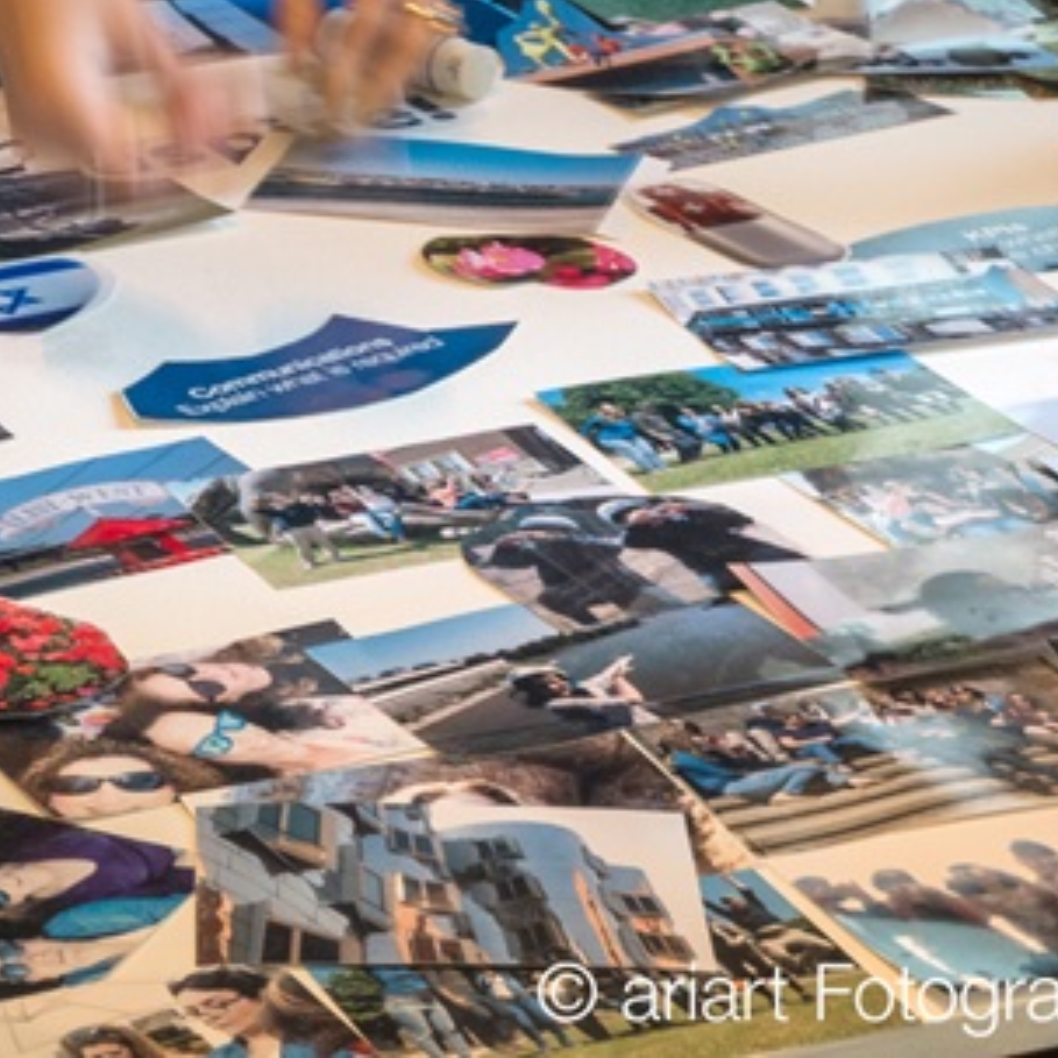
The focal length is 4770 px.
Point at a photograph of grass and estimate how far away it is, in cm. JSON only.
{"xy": [769, 417], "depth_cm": 182.6}
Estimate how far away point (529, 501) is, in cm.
176.1
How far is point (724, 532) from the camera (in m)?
1.734
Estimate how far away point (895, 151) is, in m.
2.096
